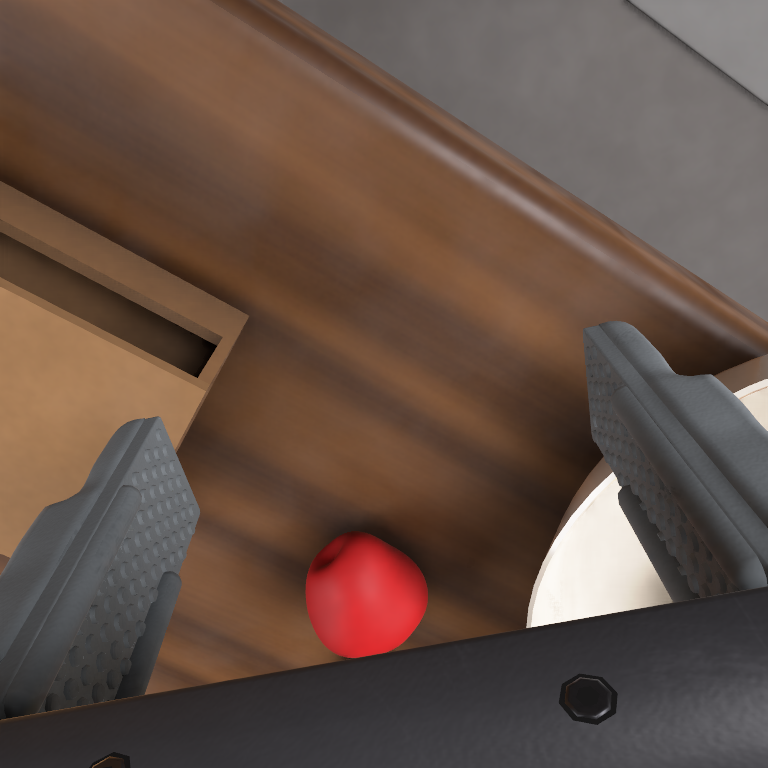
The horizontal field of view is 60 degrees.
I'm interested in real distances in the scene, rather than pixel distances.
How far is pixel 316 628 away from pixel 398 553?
0.045m

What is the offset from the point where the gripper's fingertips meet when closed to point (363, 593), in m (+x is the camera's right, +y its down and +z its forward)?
(-0.007, 0.071, 0.104)

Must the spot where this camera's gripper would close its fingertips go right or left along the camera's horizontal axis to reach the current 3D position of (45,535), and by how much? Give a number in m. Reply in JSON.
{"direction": "left", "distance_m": 0.057}

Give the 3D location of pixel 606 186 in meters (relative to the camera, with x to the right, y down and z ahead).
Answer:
(0.322, -0.286, 0.968)

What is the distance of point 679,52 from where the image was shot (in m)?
0.877

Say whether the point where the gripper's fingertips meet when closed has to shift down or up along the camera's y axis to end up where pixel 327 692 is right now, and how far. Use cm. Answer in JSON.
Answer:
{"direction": "down", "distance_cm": 2.0}

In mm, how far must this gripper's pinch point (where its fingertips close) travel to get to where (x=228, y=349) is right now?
86

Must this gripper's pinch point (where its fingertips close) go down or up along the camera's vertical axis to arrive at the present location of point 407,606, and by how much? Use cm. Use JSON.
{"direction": "down", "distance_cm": 8.0}

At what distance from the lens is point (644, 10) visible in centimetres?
85.0

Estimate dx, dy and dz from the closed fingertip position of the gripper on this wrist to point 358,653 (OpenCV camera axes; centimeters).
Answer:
(-0.9, 9.8, 11.2)

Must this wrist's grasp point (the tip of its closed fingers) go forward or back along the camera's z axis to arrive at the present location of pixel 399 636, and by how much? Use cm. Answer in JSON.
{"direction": "forward", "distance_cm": 11.3}

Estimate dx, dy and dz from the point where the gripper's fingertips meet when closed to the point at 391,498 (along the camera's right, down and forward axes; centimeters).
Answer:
(0.4, 3.9, 12.9)

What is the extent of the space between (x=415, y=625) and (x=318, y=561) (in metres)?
0.047

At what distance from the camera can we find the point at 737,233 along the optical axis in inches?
38.98

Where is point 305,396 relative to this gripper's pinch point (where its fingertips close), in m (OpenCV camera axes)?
(-0.029, -0.005, 0.106)

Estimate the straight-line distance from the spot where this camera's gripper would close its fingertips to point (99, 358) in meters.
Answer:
0.092

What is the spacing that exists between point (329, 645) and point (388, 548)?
0.148 feet

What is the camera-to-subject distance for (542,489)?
275mm

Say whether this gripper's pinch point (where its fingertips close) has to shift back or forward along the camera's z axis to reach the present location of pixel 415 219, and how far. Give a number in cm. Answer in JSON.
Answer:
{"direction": "forward", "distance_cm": 6.9}

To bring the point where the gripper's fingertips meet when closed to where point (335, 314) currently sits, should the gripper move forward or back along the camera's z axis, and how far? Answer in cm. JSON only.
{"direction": "forward", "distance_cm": 8.8}
